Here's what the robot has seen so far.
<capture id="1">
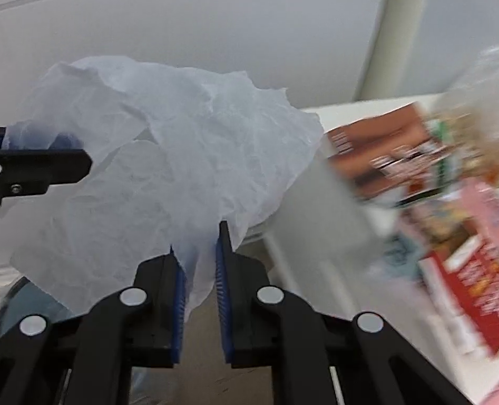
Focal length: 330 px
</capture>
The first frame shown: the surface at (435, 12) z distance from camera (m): 0.44
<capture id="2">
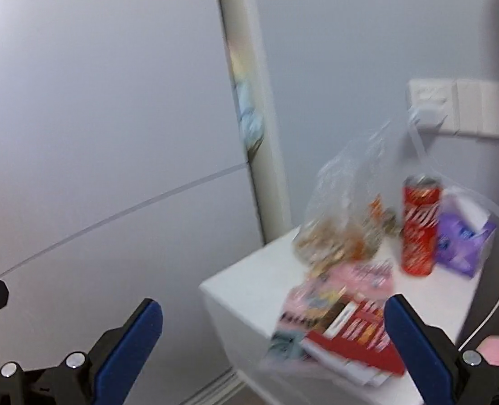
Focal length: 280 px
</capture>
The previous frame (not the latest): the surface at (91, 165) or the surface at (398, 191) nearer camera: surface at (91, 165)
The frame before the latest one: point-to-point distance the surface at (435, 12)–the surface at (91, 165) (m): 0.61
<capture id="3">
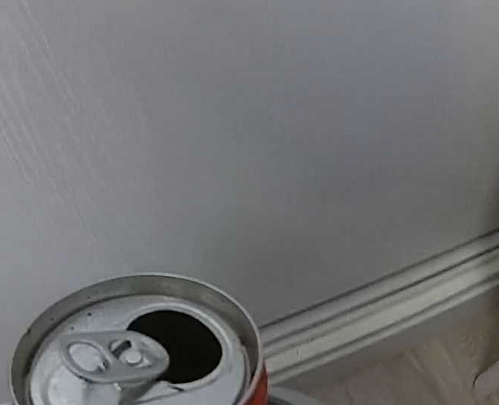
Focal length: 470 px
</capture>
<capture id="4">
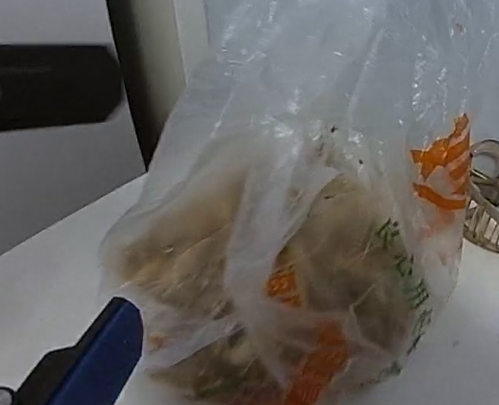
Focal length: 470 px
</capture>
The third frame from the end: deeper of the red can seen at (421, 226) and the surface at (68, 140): surface at (68, 140)
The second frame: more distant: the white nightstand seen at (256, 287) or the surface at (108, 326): surface at (108, 326)
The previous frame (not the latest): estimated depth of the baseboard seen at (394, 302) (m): 0.56
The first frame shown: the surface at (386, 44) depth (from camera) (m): 0.54
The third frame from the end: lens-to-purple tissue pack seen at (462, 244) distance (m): 0.30
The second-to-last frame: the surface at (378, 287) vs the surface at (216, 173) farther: surface at (378, 287)
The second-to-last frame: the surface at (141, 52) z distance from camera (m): 0.28
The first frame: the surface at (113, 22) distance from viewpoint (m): 0.32
